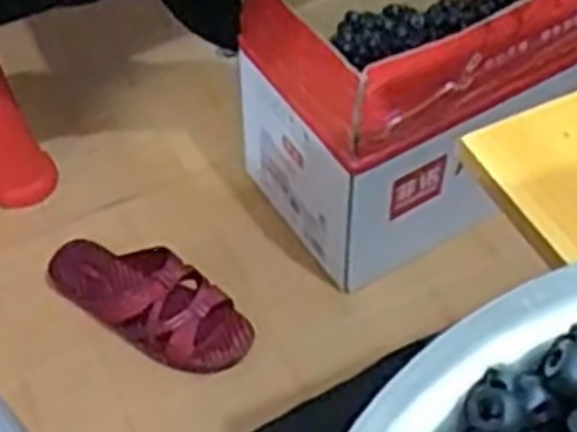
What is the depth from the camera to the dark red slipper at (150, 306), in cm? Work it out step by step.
Opposite edges: (71, 241), (240, 363)
True size across the view ≈ 21.9 cm
Size in pixels = √((240 − 71)² + (363 − 241)²) = 208 px
Focal length ≈ 970 px
Distance from the camera = focal length × true size / size in pixels = 970 × 21.9 / 208 = 102.1 cm
